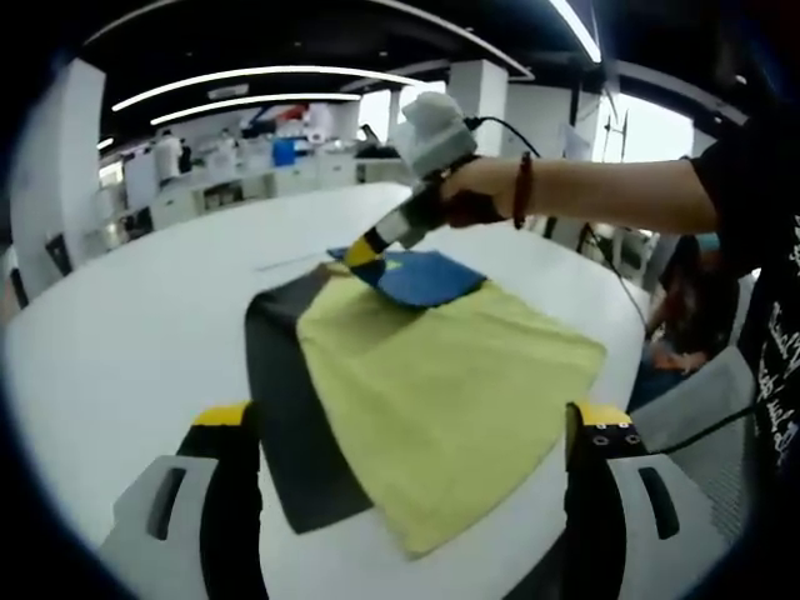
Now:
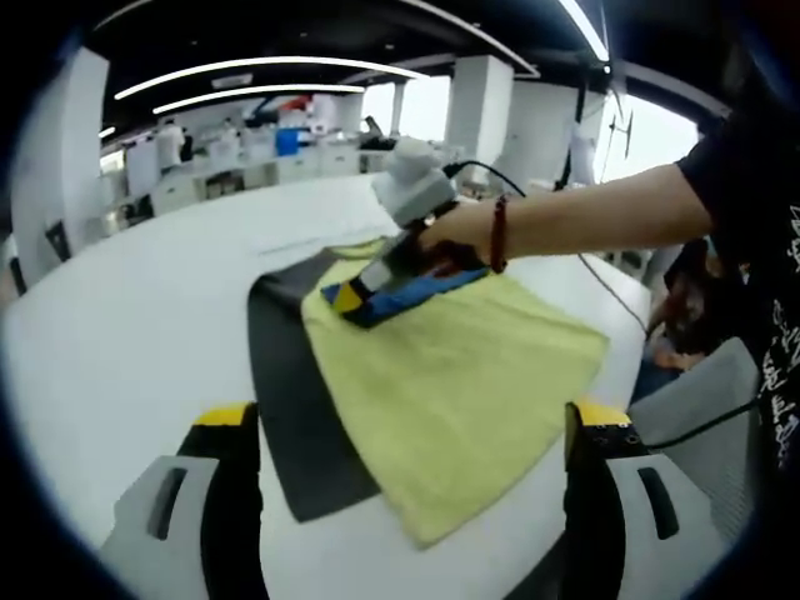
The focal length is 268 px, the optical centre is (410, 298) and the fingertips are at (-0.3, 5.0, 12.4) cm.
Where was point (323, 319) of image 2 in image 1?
[318, 338]
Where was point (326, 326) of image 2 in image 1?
[322, 346]
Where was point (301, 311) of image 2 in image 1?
[297, 331]
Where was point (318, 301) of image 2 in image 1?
[313, 320]
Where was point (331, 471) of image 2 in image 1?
[326, 487]
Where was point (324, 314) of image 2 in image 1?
[319, 332]
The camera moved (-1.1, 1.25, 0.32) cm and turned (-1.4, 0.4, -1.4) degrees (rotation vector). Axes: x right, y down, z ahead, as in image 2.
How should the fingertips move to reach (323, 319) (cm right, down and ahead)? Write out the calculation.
Same point in image 1: (318, 338)
Lens distortion: too large to triangulate
Depth ≈ 30.0 cm
Right of the camera ≈ -10.1 cm
Down from the camera ≈ 2.5 cm
Offset = (right, down, depth) - fingertips = (-10.1, 2.5, 30.0) - (-0.3, 5.0, 12.4) = (-9.8, -2.5, 17.6) cm
Is that point where the fingertips would close? no
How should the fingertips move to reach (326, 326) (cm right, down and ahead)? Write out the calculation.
Same point in image 1: (322, 346)
Lens distortion: too large to triangulate
Depth ≈ 29.2 cm
Right of the camera ≈ -9.4 cm
Down from the camera ≈ 3.3 cm
Offset = (right, down, depth) - fingertips = (-9.4, 3.3, 29.2) - (-0.3, 5.0, 12.4) = (-9.1, -1.7, 16.8) cm
Is that point where the fingertips would close? no
